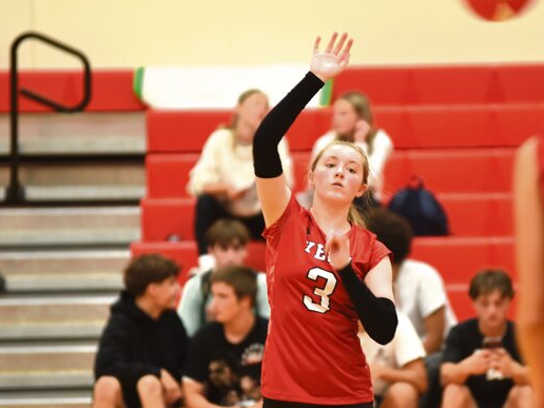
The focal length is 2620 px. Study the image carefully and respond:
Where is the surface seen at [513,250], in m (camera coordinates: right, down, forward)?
(1.37, 0.26, 14.86)

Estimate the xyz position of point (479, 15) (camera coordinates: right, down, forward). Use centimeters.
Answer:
(92, -84, 1160)

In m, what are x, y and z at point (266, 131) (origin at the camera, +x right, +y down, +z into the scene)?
(-0.02, -0.21, 7.63)

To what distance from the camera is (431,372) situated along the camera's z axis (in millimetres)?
12454

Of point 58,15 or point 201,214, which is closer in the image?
point 201,214

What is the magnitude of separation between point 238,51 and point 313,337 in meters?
12.0

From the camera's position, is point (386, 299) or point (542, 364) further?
point (386, 299)

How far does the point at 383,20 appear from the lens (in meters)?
19.8

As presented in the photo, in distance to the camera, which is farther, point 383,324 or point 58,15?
point 58,15

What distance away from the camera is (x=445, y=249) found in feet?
48.6

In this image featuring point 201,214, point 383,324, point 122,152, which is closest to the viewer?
point 383,324

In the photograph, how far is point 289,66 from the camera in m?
18.2

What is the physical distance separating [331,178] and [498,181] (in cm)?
870

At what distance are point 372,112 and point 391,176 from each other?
0.45 metres

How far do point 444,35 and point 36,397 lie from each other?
22.3 feet

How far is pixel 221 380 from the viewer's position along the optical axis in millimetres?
12363

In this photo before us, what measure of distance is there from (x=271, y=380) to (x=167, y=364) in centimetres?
469

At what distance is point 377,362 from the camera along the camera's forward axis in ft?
39.8

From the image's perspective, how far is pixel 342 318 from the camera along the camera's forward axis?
7924 mm

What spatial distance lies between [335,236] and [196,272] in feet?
21.1

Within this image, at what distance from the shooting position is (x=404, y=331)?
39.2 feet

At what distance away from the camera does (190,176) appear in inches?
634

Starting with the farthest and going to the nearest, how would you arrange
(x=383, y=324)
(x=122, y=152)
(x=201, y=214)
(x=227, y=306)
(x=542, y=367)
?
(x=122, y=152), (x=201, y=214), (x=227, y=306), (x=383, y=324), (x=542, y=367)
